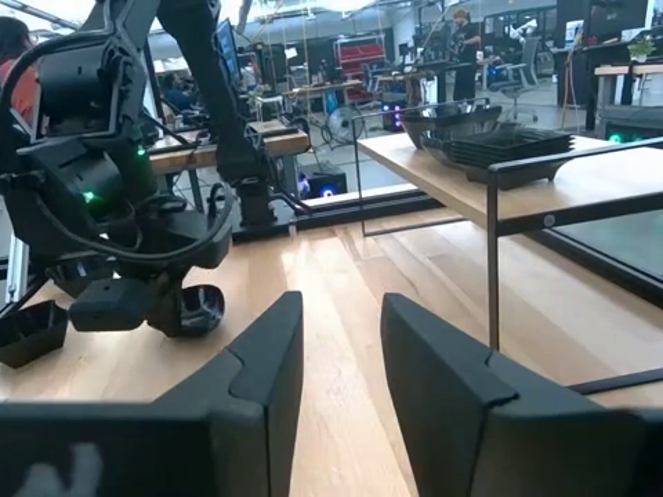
[request] Looking at this photo, is pixel (323,434) or pixel (39,453) farther from where the picture was taken?
A: pixel (323,434)
B: pixel (39,453)
[reply] A: pixel (323,434)
[request] I'm trying to figure out how much farther back pixel (502,80) is than pixel (26,372). Any idea?
A: 312.0 cm
B: 157.9 cm
[reply] A: 312.0 cm
[request] Which is farther from the spot the photo was taken from, pixel (334,334) or pixel (180,31)?
A: pixel (334,334)
B: pixel (180,31)
[reply] B: pixel (180,31)
[request] Kindly provide the distance between pixel (39,453) and pixel (502,80).
A: 241.3 cm
B: 400.0 cm
[reply] B: 400.0 cm
[request] depth of pixel (125,147)
A: 35.5 cm
B: 63.0 cm
[reply] A: 35.5 cm
[request] What is the Euclidean distance between pixel (334,334) and pixel (125,147)?
A: 26.6 cm
B: 12.9 cm
[reply] A: 26.6 cm
[request] How far apart, point to point, are pixel (323,434) and pixel (26,372)?
A: 48.6 cm
B: 33.3 cm
[reply] B: 33.3 cm
